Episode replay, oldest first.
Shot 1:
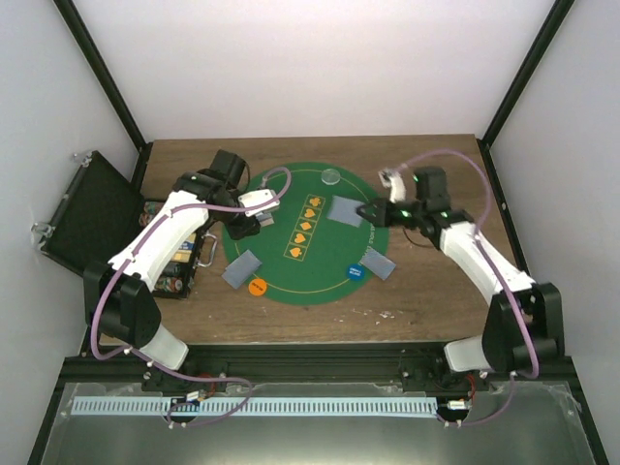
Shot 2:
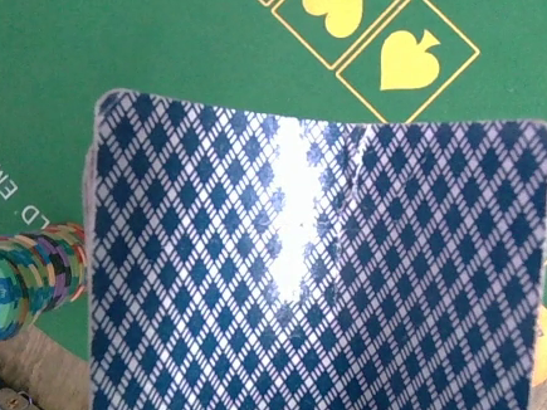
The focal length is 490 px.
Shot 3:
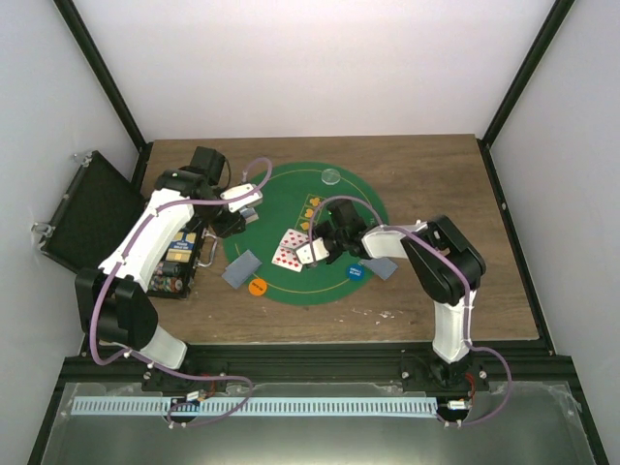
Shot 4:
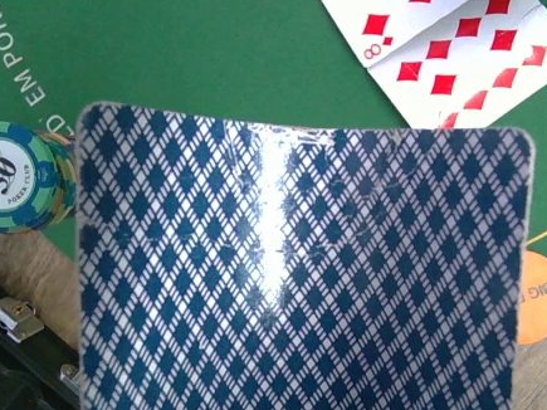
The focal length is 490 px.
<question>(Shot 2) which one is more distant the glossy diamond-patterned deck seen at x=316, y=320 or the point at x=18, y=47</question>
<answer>the point at x=18, y=47</answer>
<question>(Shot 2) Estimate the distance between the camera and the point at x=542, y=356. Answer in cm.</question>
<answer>23 centimetres</answer>
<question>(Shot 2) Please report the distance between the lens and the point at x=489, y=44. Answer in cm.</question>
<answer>23 centimetres</answer>
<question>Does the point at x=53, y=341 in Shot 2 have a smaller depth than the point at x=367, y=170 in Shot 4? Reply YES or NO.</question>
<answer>NO</answer>
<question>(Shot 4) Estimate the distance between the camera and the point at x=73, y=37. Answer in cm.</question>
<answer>27 centimetres</answer>
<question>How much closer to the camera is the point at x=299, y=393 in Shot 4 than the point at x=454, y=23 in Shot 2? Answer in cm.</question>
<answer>17 centimetres</answer>
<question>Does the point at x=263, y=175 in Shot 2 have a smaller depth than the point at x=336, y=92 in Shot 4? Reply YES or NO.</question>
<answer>YES</answer>
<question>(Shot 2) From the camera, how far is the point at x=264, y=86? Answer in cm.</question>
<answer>25 centimetres</answer>
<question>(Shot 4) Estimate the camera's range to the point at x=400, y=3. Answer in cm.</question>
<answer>23 centimetres</answer>
